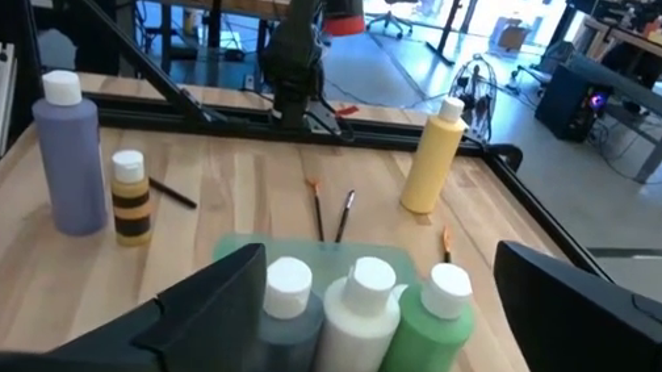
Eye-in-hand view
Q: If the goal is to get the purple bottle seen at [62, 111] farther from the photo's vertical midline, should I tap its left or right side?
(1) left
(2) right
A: (2)
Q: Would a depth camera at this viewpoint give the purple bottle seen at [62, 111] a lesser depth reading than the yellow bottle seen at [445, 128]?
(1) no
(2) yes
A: (2)
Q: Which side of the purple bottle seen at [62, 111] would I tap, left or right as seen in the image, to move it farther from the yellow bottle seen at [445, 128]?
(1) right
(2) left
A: (1)
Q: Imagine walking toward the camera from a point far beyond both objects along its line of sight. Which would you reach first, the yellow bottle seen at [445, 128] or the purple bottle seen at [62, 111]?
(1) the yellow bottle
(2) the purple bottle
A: (1)
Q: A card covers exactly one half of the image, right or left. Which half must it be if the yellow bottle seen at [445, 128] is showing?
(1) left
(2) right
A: (1)
